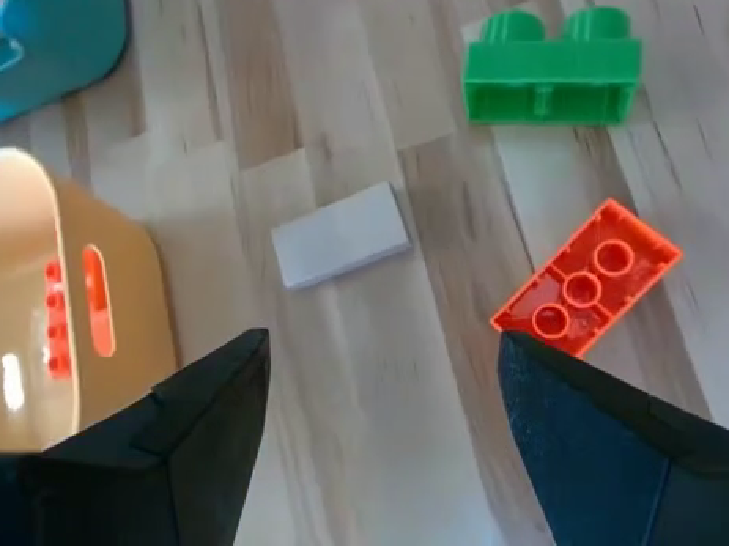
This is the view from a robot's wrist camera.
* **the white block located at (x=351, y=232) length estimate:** 0.059m
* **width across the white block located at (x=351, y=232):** 0.031m
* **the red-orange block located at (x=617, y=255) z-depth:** 0.186m
